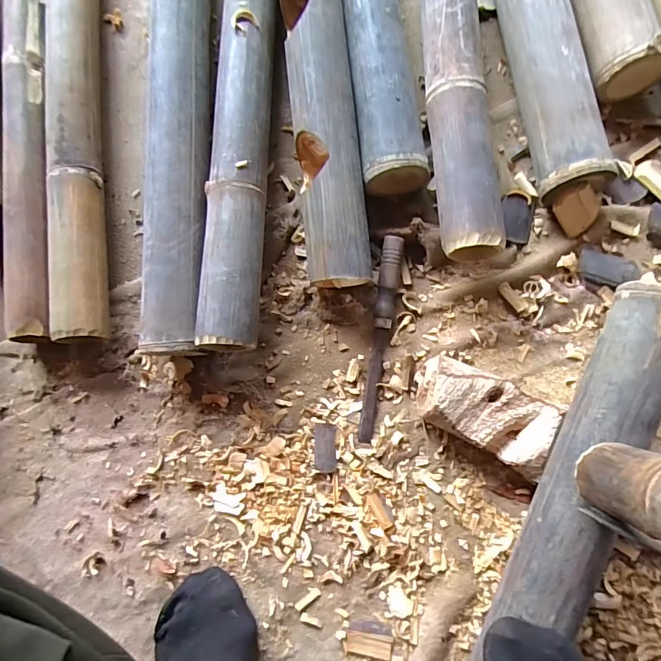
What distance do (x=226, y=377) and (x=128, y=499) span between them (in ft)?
0.585

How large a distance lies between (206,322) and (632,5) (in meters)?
0.578

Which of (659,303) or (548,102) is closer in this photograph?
(659,303)

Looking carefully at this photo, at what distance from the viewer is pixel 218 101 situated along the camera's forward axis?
0.520m

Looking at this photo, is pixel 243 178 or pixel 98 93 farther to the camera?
pixel 98 93

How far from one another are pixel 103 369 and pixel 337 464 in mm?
304

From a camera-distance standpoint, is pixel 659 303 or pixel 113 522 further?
pixel 113 522

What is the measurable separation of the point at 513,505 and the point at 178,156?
1.772 ft

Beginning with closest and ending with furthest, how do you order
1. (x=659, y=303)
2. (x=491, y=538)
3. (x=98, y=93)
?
(x=659, y=303)
(x=491, y=538)
(x=98, y=93)

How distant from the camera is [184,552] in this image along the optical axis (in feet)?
1.654

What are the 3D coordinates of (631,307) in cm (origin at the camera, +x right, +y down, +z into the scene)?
(27.2, -2.1, 40.2)

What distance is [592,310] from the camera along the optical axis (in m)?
0.513

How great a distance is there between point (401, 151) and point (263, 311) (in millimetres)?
241

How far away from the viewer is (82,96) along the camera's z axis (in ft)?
1.769

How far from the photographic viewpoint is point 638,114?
540 mm

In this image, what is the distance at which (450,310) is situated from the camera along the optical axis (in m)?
0.527

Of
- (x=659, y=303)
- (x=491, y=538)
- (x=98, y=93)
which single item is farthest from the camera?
(x=98, y=93)

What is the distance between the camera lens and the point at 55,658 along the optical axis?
0.231 m

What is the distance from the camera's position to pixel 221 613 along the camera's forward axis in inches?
18.25

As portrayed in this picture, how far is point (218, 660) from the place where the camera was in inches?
17.54

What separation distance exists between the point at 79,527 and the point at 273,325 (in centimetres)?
32.1

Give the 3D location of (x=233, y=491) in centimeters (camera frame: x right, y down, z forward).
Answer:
(-11.1, 18.3, 50.8)

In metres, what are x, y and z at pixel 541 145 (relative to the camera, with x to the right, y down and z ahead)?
(0.236, -0.206, 0.497)
